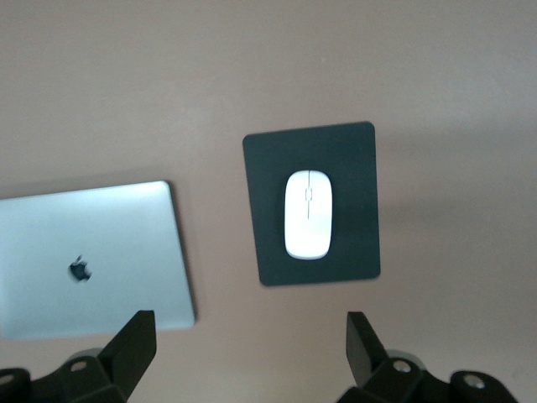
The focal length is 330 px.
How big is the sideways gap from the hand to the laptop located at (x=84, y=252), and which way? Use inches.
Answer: My estimate is 9.8 inches left.
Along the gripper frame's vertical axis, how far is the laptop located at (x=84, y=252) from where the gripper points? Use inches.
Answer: Shift 1.1 inches down.
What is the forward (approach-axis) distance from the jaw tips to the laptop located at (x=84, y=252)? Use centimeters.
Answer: 28.2 centimeters forward.
